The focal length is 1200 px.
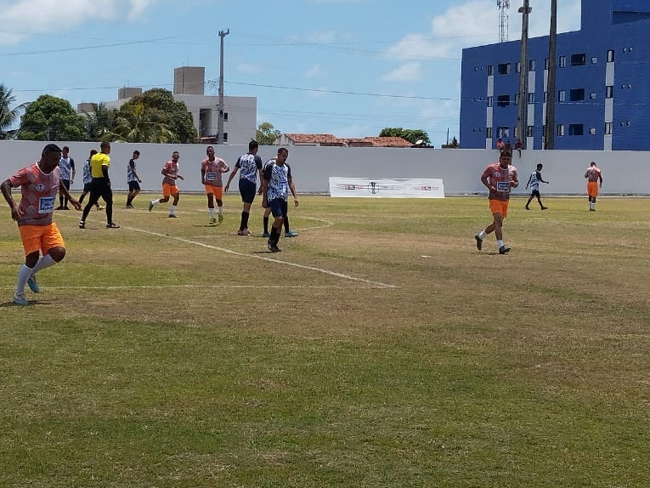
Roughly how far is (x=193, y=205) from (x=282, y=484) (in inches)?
1392

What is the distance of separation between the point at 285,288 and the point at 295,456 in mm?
8647

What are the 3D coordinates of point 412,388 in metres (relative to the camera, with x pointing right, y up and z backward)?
(0.67, -1.10, -9.20)

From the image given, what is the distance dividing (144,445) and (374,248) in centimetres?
1597

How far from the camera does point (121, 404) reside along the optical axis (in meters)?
8.34

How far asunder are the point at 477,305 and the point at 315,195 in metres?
40.8

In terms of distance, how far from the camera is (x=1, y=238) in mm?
23801

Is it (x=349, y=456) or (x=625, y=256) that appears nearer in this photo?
(x=349, y=456)

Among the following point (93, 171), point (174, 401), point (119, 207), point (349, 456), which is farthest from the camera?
point (119, 207)

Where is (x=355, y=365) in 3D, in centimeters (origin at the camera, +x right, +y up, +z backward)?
(26, -102, -1014)

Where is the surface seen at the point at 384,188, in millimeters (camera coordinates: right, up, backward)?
(2751, 2581, -55550)

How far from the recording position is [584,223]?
33971 mm

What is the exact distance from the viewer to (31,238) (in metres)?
13.5

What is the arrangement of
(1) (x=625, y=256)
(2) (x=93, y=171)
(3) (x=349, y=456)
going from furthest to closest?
(2) (x=93, y=171) > (1) (x=625, y=256) > (3) (x=349, y=456)

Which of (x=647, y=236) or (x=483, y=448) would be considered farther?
(x=647, y=236)

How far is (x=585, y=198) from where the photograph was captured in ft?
192

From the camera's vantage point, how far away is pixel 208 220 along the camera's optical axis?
31.4 metres

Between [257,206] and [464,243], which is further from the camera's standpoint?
[257,206]

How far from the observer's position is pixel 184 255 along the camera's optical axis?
20.5 metres

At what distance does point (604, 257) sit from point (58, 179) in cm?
1187

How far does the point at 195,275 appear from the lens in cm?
1711

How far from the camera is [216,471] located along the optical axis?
264 inches

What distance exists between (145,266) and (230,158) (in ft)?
137
